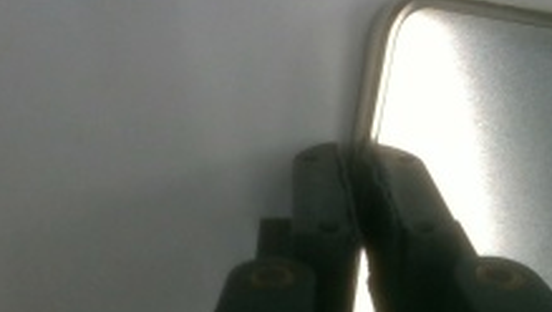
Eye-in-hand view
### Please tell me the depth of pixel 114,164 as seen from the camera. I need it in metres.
0.10

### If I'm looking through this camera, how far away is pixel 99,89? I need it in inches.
4

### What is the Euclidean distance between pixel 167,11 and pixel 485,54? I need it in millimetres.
62

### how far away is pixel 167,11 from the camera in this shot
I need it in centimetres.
10

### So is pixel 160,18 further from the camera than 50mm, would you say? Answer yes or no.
Yes

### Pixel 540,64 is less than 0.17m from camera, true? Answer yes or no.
Yes

